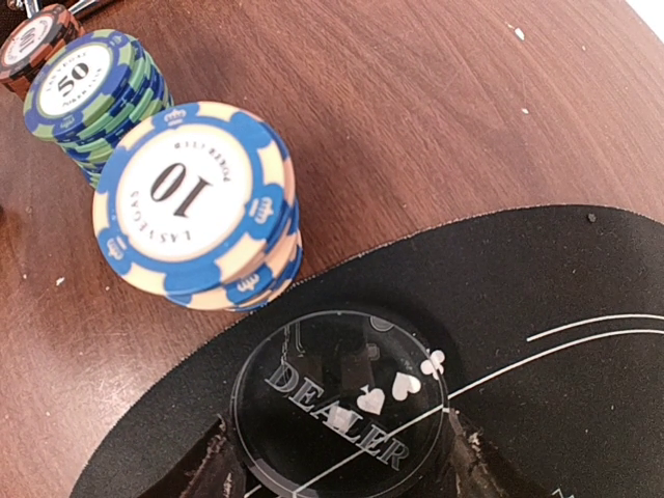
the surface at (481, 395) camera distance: 101 millimeters
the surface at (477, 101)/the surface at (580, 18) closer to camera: the surface at (477, 101)
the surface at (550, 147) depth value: 127 millimeters
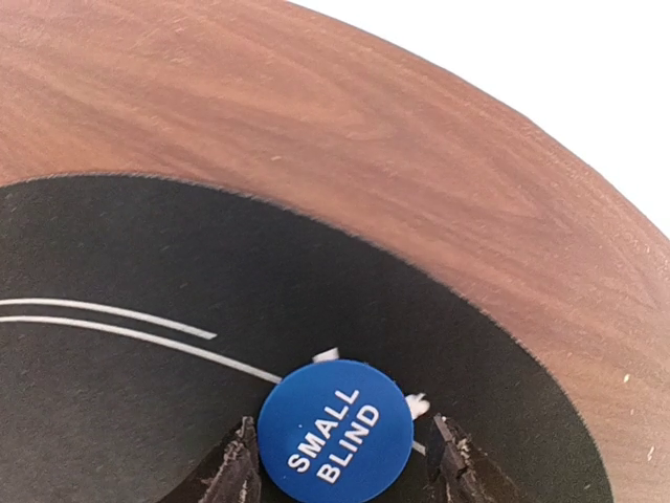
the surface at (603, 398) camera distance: 123 millimeters
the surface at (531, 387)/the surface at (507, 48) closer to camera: the surface at (531, 387)
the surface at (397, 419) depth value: 93 millimeters
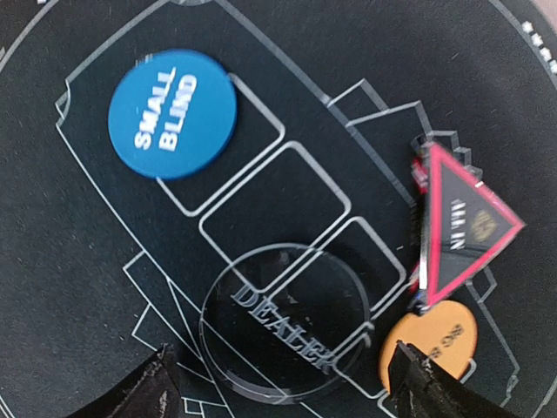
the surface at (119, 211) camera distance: 96 millimeters
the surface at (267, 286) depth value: 100 millimeters
